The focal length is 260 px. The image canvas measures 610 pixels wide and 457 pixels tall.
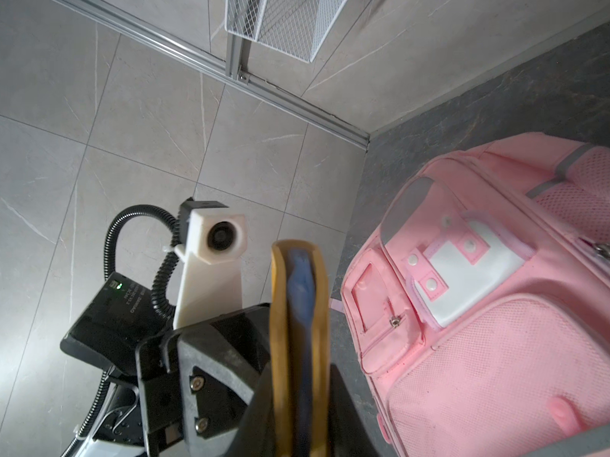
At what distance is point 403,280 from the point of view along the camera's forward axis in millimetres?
332

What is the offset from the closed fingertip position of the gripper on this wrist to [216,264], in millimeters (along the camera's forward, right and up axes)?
(75, -57, 28)

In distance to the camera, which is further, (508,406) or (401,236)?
(401,236)

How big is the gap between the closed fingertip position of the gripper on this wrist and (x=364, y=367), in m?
0.297

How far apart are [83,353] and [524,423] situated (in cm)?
33.1

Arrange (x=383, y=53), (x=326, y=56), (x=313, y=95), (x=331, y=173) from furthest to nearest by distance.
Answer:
(x=331, y=173) → (x=313, y=95) → (x=326, y=56) → (x=383, y=53)

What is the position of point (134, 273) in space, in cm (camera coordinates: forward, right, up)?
(64.4, -43.2, -10.6)

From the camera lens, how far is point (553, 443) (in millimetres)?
175

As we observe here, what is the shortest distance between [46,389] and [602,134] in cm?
108.1

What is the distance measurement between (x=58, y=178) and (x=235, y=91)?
0.466 meters

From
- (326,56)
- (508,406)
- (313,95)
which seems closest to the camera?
(508,406)

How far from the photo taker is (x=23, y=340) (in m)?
0.581

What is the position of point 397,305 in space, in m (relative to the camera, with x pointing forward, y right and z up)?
(0.328, 0.117, -0.093)

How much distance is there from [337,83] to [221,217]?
570 millimetres

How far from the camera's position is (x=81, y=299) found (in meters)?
0.613

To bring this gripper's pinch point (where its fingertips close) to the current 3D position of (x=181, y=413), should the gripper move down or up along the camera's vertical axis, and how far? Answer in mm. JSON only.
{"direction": "down", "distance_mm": 52}

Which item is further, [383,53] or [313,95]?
[313,95]

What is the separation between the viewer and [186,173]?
26.54 inches

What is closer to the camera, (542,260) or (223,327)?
(223,327)

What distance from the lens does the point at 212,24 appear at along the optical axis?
0.553 meters

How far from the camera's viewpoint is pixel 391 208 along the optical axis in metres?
0.375

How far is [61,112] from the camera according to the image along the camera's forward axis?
58.8 cm

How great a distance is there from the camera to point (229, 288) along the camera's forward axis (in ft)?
0.588

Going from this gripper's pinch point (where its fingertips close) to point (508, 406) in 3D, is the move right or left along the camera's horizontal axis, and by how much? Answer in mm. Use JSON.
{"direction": "right", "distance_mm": 165}

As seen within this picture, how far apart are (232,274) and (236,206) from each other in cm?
56.4

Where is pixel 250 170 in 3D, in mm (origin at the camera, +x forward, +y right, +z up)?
(726, -155, 153)

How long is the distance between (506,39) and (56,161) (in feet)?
2.992
